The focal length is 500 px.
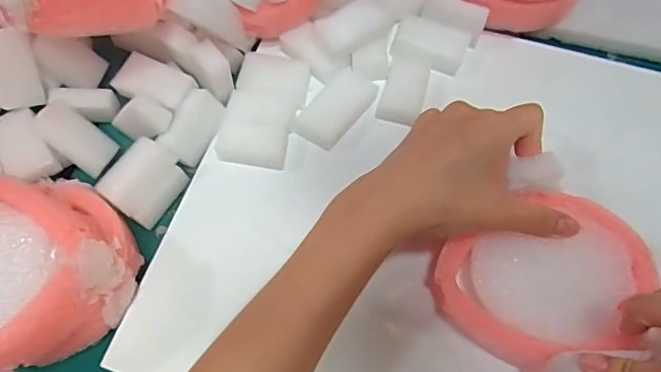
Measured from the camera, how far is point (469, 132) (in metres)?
0.257

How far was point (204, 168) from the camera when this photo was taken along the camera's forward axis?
313 mm

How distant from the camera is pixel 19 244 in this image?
0.787ft

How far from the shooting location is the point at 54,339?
23.8 cm

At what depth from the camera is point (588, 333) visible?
25.1cm

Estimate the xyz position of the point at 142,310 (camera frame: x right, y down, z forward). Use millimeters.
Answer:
(-109, 72, 280)

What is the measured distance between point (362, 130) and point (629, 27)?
0.220m

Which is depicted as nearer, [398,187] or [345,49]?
[398,187]

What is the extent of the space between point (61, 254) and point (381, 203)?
0.158 meters

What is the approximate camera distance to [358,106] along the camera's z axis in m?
0.329

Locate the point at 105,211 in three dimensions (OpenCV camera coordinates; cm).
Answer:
(-12.9, 1.5, 28.0)

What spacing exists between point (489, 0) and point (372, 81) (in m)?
0.095

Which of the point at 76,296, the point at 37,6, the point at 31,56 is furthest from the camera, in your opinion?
the point at 31,56

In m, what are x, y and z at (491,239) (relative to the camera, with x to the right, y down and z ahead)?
(0.088, 0.030, 0.278)

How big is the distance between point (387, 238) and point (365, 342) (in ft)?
0.224

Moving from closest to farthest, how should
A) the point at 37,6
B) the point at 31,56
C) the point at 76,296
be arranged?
the point at 76,296 < the point at 37,6 < the point at 31,56

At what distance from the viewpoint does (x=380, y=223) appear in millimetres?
237

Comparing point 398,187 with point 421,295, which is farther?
point 421,295

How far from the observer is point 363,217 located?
0.783 ft

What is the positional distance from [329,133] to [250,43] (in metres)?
0.090

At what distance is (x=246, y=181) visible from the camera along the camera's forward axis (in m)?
0.312

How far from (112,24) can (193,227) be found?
0.411ft

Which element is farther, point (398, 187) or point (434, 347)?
point (434, 347)
